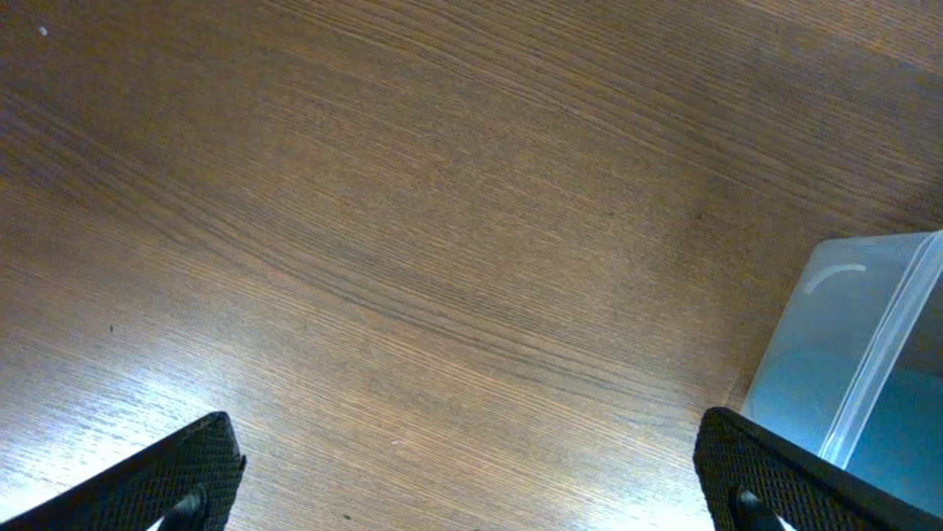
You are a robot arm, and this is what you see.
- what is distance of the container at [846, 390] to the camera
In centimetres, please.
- Roughly 20.8 cm.
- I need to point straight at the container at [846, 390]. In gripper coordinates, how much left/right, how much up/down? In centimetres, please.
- You'd move 16.6 cm right and 6.8 cm down.
